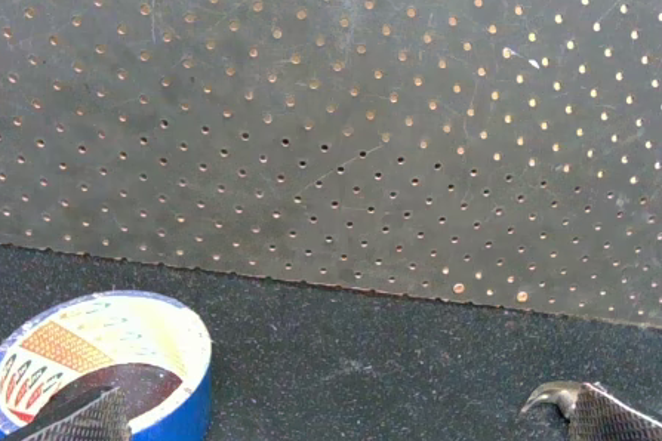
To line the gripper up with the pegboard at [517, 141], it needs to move 4.2 inches to the right.
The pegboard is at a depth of 12.8 inches.
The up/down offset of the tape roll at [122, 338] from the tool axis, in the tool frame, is 3.6 inches down.
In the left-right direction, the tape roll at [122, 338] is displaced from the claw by 4.9 inches to the left.
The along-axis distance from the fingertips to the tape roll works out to 4.9 inches.
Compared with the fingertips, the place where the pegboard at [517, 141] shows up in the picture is higher.
